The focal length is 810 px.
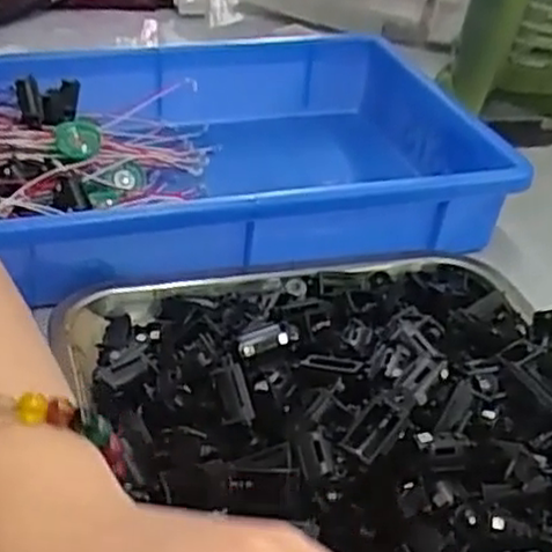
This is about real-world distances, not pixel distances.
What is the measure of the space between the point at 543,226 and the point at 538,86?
16.5cm

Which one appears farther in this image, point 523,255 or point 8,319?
point 523,255

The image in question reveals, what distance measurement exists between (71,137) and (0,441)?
36.1cm

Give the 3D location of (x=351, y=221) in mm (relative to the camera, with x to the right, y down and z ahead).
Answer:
(44, -30, 496)

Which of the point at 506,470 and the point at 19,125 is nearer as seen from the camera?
the point at 506,470

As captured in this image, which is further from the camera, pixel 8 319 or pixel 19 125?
pixel 19 125

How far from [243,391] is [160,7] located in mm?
638

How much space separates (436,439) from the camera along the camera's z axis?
314 millimetres

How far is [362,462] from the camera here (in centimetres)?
31.0

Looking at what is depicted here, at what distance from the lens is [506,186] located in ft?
1.676

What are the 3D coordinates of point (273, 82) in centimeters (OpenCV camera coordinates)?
(-0.3, -14.9, 67.2)

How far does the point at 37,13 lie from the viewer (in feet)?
2.819

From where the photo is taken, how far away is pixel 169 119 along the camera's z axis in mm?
643

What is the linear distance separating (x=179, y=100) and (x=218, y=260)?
199 mm

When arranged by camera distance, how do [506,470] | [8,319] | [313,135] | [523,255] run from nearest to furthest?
1. [8,319]
2. [506,470]
3. [523,255]
4. [313,135]

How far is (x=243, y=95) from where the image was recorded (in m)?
0.671

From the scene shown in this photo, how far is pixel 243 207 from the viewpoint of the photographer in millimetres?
455

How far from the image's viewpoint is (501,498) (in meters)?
0.321

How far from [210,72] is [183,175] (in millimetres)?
104

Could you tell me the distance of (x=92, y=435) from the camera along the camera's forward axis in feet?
0.730

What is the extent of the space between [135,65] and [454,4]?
1.173ft

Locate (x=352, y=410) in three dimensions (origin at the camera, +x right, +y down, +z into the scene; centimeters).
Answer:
(3.1, 5.6, 33.3)

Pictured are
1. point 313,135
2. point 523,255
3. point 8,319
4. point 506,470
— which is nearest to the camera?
point 8,319
